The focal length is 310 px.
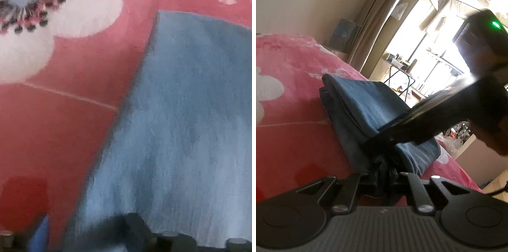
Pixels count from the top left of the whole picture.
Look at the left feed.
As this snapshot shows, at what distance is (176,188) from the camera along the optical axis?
14.4cm

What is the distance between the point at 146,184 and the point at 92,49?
154 millimetres

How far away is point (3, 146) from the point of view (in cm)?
22.5

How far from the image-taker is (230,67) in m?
0.19

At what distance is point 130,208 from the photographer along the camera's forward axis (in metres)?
0.14

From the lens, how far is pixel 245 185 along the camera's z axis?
0.15m

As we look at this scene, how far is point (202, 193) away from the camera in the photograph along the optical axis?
14.4 cm

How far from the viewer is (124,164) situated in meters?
0.14

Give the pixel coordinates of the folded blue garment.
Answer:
(245, 140)

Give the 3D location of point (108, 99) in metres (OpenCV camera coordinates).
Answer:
(-0.013, -0.020, 0.234)

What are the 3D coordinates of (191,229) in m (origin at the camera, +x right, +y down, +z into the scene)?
(0.032, 0.048, 0.138)

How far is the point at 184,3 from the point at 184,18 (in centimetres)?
8.7

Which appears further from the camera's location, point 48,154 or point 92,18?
point 92,18

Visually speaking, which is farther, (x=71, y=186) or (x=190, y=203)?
(x=71, y=186)

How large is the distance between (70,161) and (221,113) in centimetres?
10.8

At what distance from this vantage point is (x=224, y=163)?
0.492ft

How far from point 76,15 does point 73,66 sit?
0.216 ft

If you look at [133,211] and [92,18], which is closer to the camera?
[133,211]
